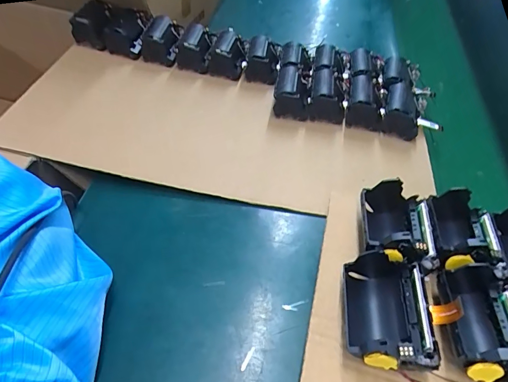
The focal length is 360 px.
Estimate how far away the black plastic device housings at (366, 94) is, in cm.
49.3
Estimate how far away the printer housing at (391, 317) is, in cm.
24.7
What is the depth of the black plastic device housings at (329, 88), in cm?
50.0
